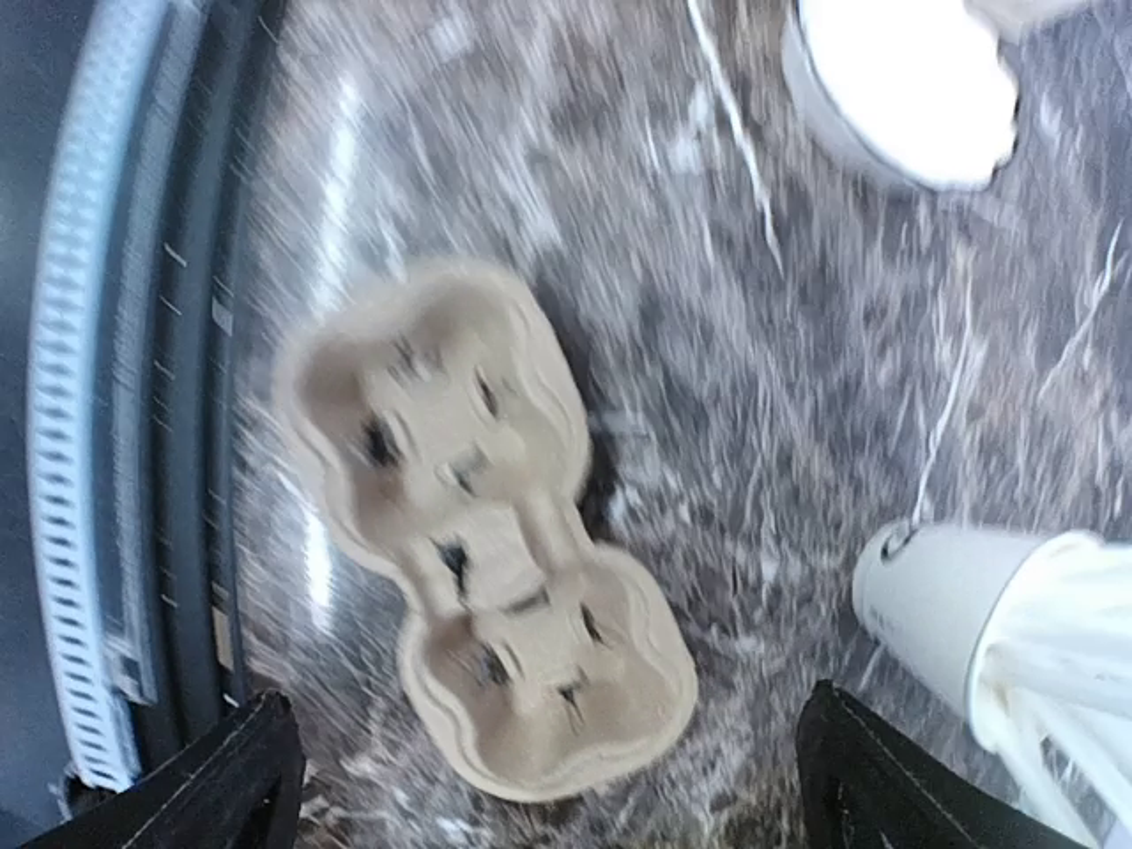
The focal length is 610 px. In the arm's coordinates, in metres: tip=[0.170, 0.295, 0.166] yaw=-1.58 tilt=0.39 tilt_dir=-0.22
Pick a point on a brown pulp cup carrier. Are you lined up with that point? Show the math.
Brown pulp cup carrier: pixel (434, 414)
Spot straight below the gripper: (521, 540)
Gap right in the picture: about -0.035 m
Gap up in the picture: about 0.048 m
Picture right, in the arm's axes = (cos(yaw), sin(yaw)) = (cos(-1.58), sin(-1.58)) = (-0.009, -1.000)
Picture up, in the arm's axes = (-sin(yaw), cos(yaw)) = (1.000, -0.009)
Move = gap right * picture right + gap up * picture up = -0.035 * (-0.009, -1.000) + 0.048 * (1.000, -0.009) = (0.048, 0.035) m
New position = tip + move = (0.170, 0.295) + (0.048, 0.035) = (0.218, 0.330) m
Distance to move = sqrt(0.048^2 + 0.035^2) = 0.059 m
Lined up (within 0.02 m)? 0.059 >= 0.02, so no
